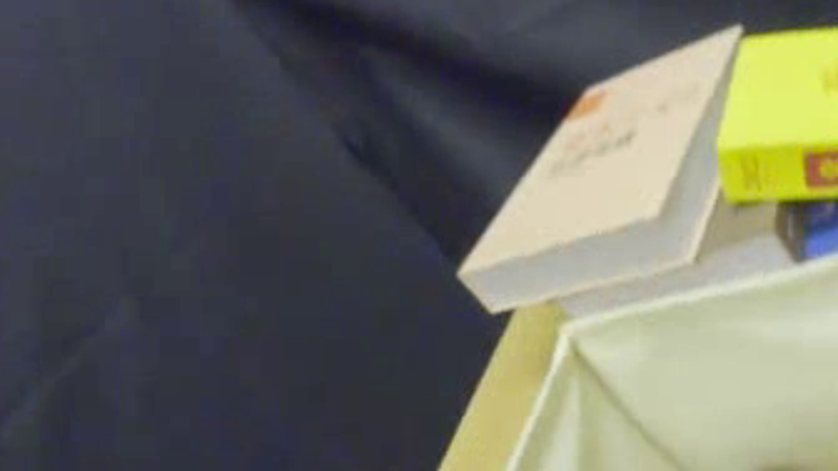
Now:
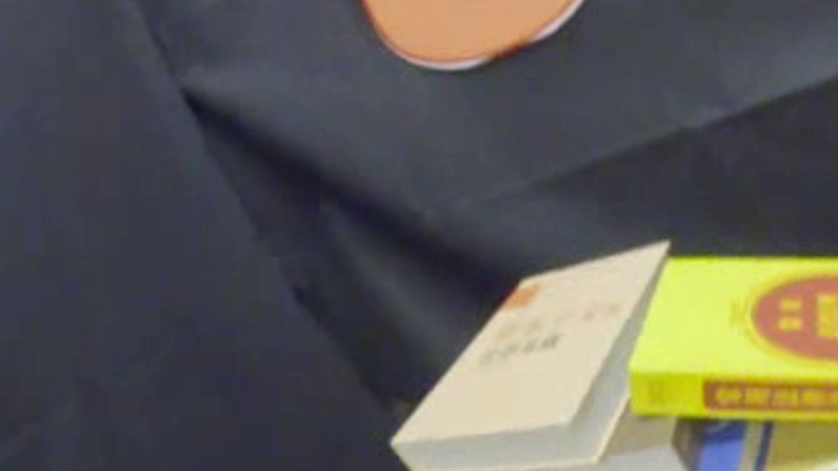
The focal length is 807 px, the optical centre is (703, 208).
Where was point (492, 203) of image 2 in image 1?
[544, 17]
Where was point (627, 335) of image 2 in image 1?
[709, 118]
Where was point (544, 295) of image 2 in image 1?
[612, 98]
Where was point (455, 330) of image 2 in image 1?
[518, 154]
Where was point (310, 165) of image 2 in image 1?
[348, 14]
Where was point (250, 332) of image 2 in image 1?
[305, 199]
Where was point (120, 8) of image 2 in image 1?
out of view
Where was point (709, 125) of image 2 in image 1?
out of view
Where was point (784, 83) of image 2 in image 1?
out of view
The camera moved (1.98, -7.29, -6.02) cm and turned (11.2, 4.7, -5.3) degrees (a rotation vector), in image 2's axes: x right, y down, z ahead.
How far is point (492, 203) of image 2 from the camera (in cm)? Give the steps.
In image 1: (544, 17)
Lens distortion: too large to triangulate
Depth by eye ≈ 93.2 cm
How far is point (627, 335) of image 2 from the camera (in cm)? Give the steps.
In image 1: (709, 118)
Lens distortion: too large to triangulate
Depth by eye ≈ 62.8 cm
